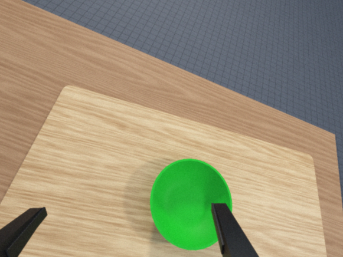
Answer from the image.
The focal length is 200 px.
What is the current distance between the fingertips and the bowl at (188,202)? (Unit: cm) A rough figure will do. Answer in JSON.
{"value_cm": 22}
